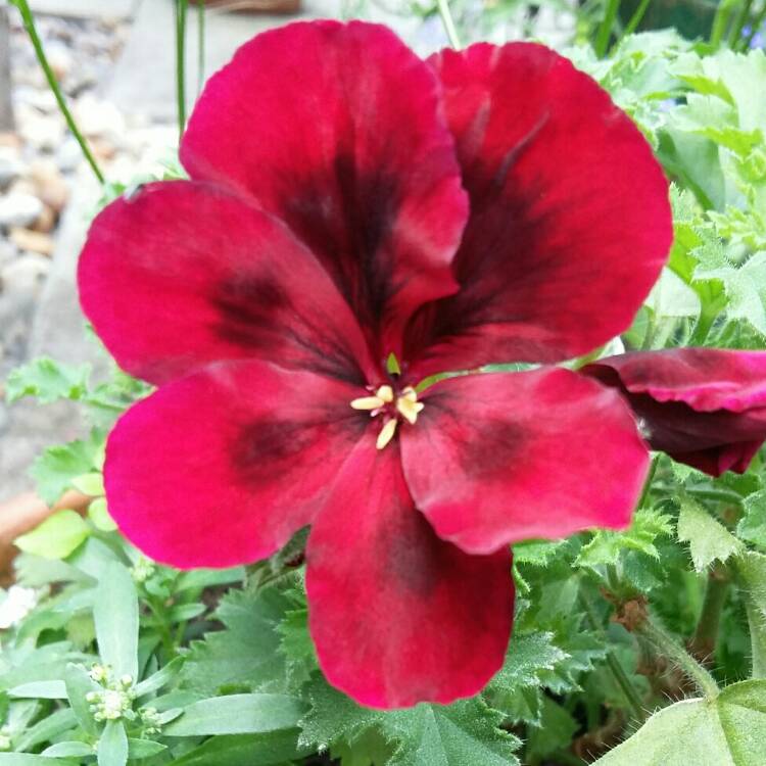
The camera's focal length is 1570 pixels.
Based on this photo, what's the distance between the flower petal @ (340, 158) and the green leaf @ (237, 715)?
Options: 67 mm | 25 mm | 41 mm | 109 mm
67 mm
farther from camera: the green leaf @ (237, 715) than the flower center?
Options: No | Yes
Yes
How much distance separates the camera from the pelargonium flower @ (360, 282)?
Options: 288 mm | 142 mm
142 mm
How distant is the flower center @ (390, 409) from the pelargonium flower @ (360, 282)?
12 mm
The flower petal @ (340, 158) is how far from the camera?
Options: 74 mm | 135 mm
135 mm
depth of the surface at (612, 163)
Options: 79 mm | 351 mm | 214 mm | 130 mm
130 mm
For this image, determine the depth of the surface at (339, 479).
Options: 135 mm | 71 mm
135 mm
